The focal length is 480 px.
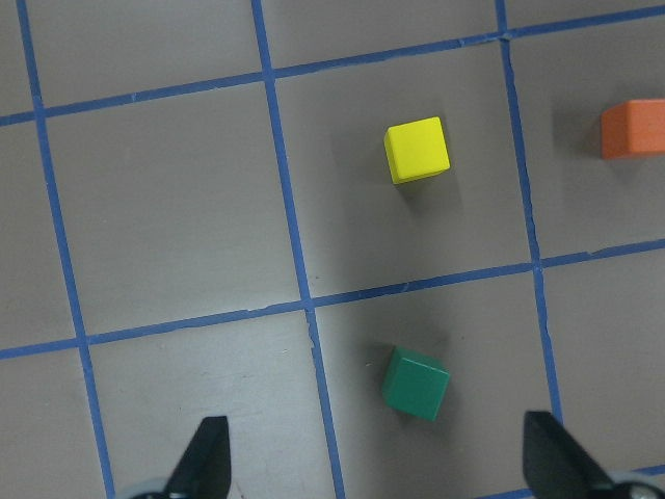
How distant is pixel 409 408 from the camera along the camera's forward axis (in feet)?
1.516

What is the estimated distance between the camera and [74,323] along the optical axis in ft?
1.646

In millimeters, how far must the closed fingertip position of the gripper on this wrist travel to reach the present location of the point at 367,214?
350

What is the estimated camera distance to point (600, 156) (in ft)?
1.627

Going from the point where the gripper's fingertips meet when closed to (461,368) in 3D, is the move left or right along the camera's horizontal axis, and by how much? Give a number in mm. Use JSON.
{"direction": "right", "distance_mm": 119}

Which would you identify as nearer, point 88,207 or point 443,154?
point 443,154

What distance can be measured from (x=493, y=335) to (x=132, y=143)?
0.423 m

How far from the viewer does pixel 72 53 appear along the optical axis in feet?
1.609

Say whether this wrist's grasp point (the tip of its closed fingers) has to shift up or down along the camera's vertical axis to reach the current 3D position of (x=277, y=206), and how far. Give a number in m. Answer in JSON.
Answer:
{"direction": "up", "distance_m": 0.102}

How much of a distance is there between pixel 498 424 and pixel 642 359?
167mm

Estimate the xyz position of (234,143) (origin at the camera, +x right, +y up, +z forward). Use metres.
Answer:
(-0.106, 0.108, 0.494)

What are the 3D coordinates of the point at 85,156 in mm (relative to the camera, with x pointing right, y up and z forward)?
(-259, 95, 495)

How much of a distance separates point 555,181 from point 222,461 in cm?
46.1

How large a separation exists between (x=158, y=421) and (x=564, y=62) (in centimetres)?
56.3

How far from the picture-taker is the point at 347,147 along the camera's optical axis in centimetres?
49.5

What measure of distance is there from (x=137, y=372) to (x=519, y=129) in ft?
1.542

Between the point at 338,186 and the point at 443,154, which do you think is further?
the point at 338,186

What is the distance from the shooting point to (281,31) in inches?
19.29

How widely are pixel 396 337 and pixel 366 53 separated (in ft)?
0.965

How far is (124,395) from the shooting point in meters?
0.505

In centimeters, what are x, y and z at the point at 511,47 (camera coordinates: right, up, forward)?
(17.9, 20.6, 49.1)

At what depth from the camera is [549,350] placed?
504 millimetres

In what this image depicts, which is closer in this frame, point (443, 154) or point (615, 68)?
point (443, 154)

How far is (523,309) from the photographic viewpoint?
502 mm

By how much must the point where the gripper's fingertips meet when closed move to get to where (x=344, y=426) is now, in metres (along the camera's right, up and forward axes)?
(-0.004, -0.129, 0.346)
